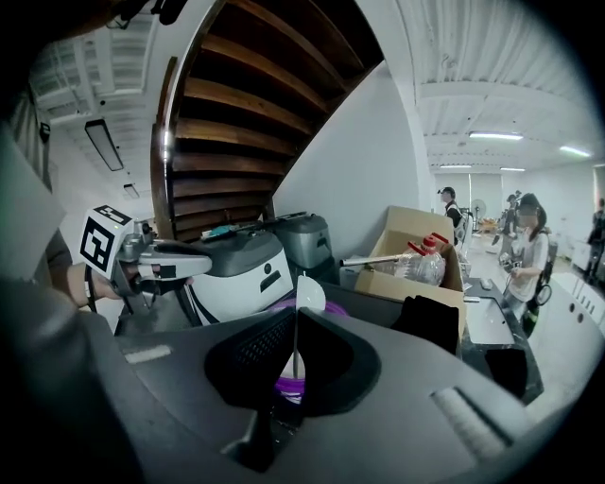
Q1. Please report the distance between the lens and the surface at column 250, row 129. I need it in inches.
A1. 39.2 in

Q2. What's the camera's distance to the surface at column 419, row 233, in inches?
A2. 35.9 in

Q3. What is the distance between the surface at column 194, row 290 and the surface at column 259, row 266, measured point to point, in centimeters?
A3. 34.1 cm

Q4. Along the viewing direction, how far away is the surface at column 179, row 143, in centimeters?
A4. 68.7 cm

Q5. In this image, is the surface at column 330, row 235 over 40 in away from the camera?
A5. yes

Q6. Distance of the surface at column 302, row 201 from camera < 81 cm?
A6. no

